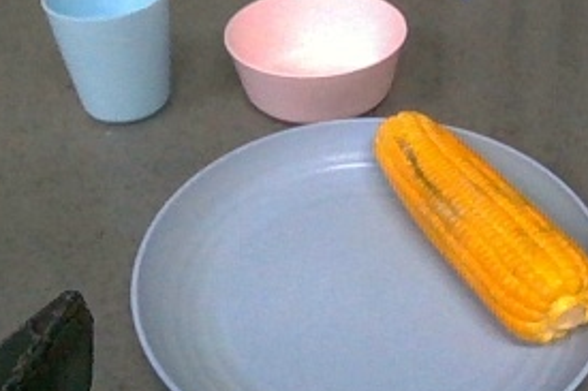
If the robot picked up the plate @ 300,315, which horizontal direction would it need to carry it to reach the corn?
Answer:
right
Does the corn have a width below 0.94 inches?
Answer:
nope
